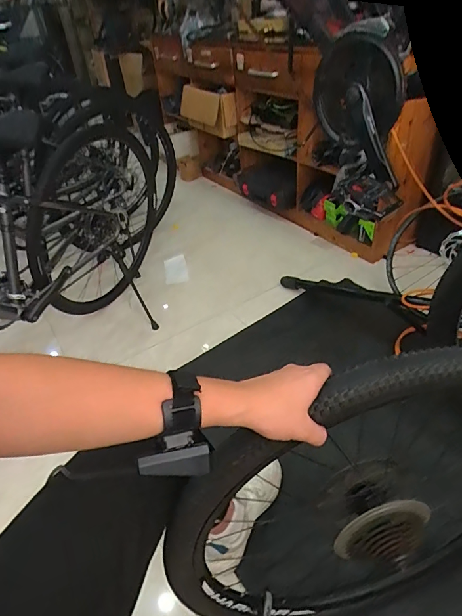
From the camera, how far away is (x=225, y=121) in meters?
2.620

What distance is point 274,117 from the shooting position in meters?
2.466

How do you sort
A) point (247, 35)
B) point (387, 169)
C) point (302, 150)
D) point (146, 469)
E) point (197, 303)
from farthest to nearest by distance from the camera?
1. point (247, 35)
2. point (302, 150)
3. point (197, 303)
4. point (387, 169)
5. point (146, 469)

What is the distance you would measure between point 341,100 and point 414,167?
1.103 metres

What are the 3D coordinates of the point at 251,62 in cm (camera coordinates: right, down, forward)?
(11.8, -140.5, 231.2)

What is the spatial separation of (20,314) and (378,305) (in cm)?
115.6

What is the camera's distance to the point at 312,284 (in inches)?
69.64

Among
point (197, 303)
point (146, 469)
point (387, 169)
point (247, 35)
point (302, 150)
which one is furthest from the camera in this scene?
point (247, 35)

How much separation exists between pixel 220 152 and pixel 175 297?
1.435 m

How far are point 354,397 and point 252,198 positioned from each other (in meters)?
2.250

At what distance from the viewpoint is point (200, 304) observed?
1.679m

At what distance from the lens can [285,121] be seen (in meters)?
2.441

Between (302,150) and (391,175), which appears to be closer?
(391,175)

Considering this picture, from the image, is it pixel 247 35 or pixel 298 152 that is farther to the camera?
pixel 247 35

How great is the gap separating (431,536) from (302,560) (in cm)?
25.5

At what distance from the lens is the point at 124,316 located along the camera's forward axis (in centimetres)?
158.5

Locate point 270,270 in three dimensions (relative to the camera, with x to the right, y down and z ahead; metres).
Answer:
(0.187, -0.181, 1.942)

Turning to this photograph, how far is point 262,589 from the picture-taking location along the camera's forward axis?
69.3 cm

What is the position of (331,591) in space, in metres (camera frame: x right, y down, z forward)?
(0.191, 0.540, 0.771)

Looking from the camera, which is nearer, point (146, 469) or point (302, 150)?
point (146, 469)

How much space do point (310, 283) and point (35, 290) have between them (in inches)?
42.28

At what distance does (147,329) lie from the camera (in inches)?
62.42

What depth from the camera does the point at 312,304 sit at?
5.251 feet
